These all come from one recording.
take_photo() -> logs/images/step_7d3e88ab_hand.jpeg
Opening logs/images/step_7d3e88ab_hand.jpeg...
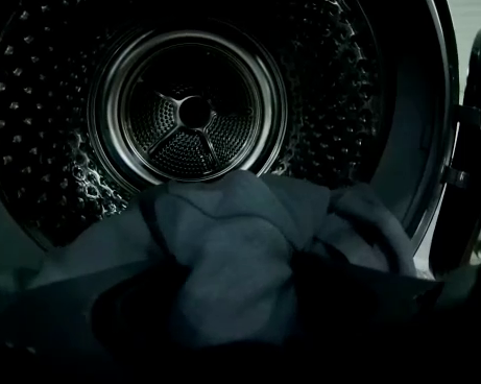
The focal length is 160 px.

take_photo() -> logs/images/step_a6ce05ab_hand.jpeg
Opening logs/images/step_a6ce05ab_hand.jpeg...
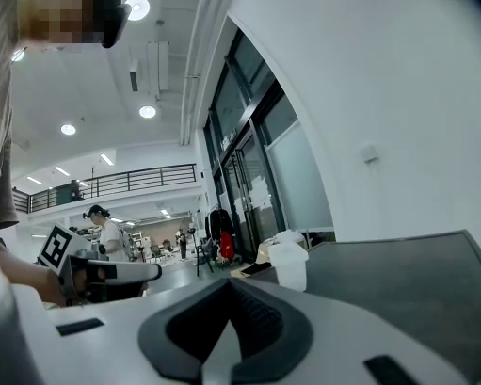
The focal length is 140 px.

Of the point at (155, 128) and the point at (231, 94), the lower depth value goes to the point at (231, 94).
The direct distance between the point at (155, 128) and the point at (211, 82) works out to 110.9 inches.
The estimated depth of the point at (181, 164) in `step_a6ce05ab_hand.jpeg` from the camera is 208.2 inches.
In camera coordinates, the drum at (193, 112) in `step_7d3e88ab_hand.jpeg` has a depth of 16.3 inches.
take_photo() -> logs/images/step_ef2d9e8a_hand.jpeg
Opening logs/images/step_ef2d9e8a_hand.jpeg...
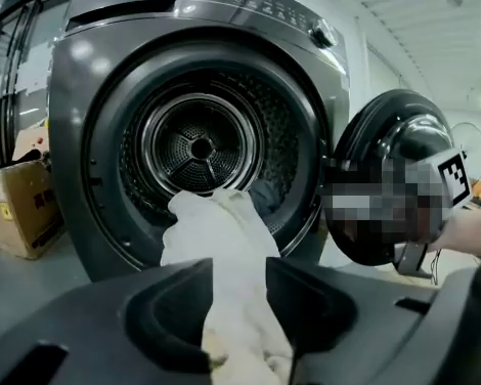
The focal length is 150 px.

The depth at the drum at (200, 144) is 26.0 inches.
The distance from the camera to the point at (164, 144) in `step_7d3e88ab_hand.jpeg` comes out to 16.8 inches.
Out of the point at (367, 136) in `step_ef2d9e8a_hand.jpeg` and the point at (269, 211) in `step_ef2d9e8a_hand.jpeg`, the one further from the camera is the point at (269, 211) in `step_ef2d9e8a_hand.jpeg`.
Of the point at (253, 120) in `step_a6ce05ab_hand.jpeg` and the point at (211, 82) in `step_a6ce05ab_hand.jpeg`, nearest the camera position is the point at (253, 120) in `step_a6ce05ab_hand.jpeg`.
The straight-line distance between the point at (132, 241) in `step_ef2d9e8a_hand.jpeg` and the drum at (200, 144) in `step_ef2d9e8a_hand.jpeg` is 20.5 inches.
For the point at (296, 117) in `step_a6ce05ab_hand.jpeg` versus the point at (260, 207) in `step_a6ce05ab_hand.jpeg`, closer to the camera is the point at (296, 117) in `step_a6ce05ab_hand.jpeg`.
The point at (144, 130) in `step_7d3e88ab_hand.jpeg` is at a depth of 15.4 inches.
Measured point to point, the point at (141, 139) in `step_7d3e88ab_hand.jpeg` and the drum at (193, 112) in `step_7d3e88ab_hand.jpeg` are 6.8 inches apart.
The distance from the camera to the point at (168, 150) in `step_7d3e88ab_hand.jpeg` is 17.3 inches.
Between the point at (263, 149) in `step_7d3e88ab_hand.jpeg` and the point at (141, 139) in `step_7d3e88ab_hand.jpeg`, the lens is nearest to the point at (141, 139) in `step_7d3e88ab_hand.jpeg`.
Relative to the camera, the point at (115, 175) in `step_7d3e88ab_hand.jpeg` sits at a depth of 14.5 inches.
